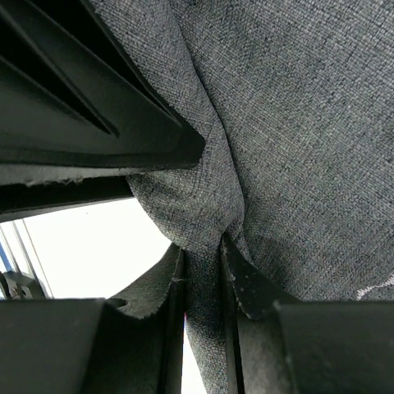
> How far do I need to slide sideways to line up with the napkin at (333, 148)? Roughly is fine.
2 in right
